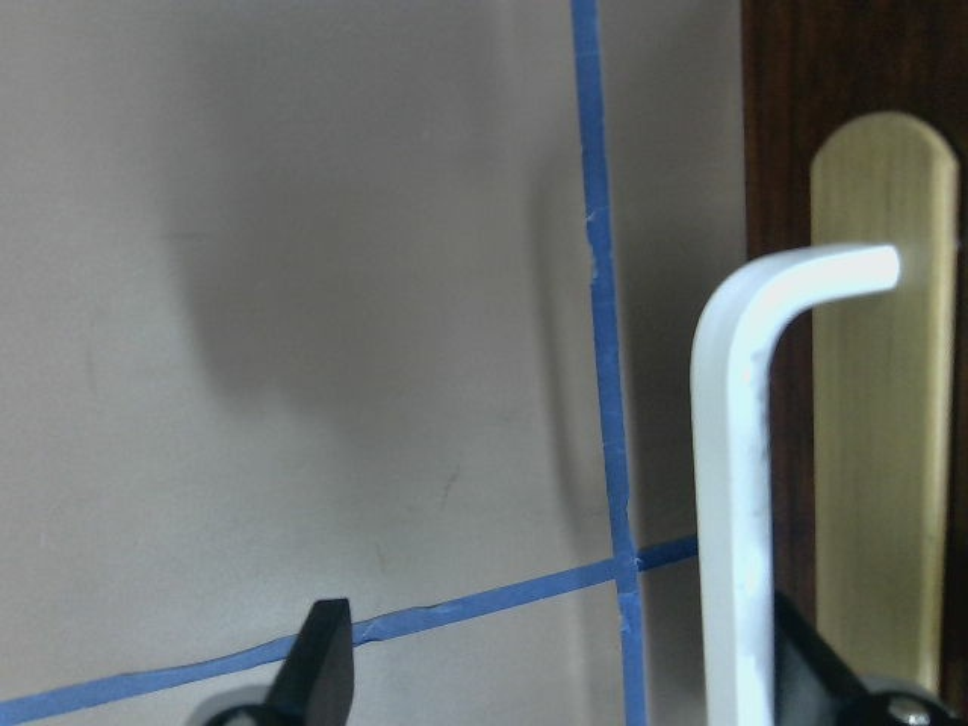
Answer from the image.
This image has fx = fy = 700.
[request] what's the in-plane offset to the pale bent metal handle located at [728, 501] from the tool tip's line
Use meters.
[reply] 0.037 right / 0.032 up
